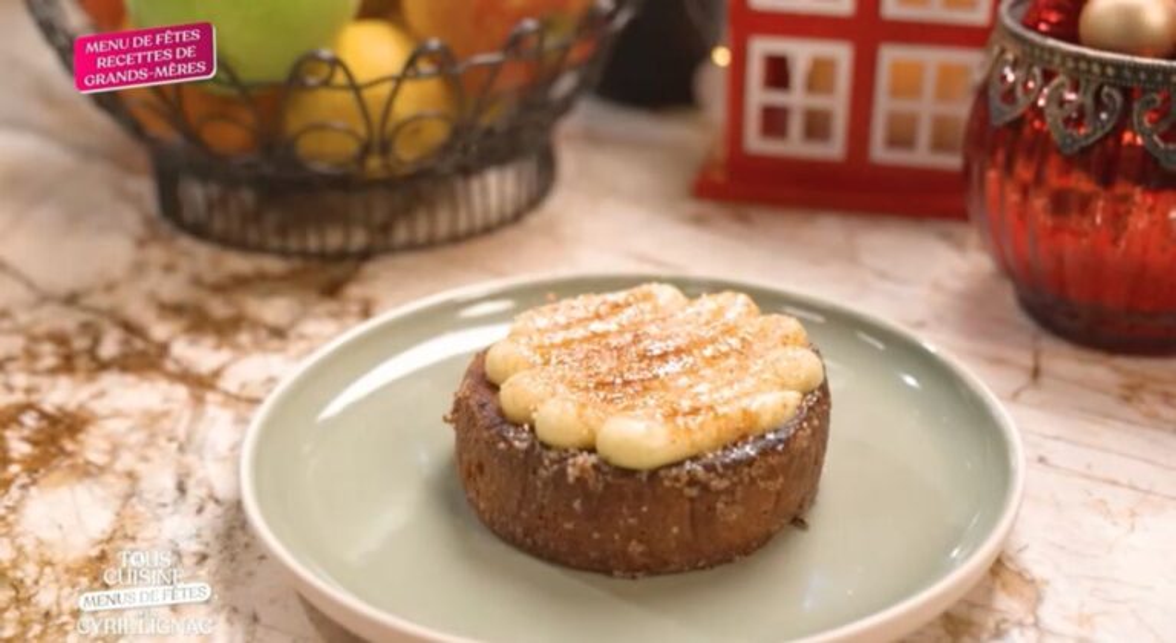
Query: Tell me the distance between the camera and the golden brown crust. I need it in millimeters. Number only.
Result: 559
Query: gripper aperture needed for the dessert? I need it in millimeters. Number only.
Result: 105
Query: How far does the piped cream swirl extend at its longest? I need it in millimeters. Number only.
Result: 96
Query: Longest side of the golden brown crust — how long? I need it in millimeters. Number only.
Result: 98
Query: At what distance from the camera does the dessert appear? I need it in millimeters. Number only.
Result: 554
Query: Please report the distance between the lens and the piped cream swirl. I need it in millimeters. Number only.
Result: 590
